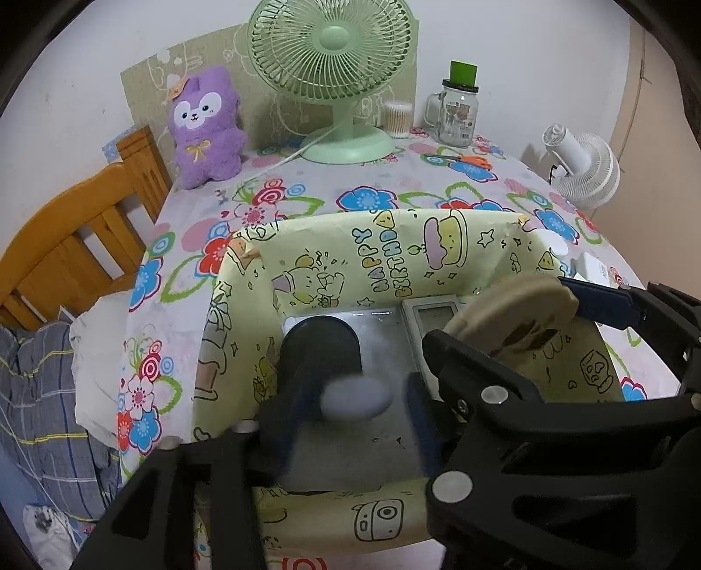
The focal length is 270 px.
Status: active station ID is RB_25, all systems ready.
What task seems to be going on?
Picking or placing items in a paper-lined box
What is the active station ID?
RB_25
is the spot at (574, 292) closer than 50 millimetres to the camera
No
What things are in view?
Green fan, purple plush toy, glass jar, cotton swabs, small white fan, lined box, wooden chair, floral tablecloth
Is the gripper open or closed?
Open
